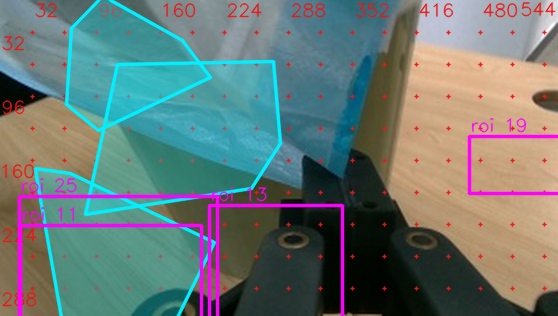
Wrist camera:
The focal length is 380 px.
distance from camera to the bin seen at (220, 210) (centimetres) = 20.7
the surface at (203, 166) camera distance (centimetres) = 18.7
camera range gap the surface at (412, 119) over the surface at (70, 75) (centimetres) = 24.8
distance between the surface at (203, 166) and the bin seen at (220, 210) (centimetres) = 3.2
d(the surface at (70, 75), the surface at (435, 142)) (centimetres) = 30.0
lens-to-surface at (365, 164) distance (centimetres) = 10.6
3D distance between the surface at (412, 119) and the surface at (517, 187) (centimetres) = 12.2
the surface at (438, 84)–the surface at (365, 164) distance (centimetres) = 36.8
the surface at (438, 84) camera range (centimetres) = 42.7
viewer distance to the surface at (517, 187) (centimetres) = 28.1
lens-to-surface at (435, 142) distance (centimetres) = 34.0
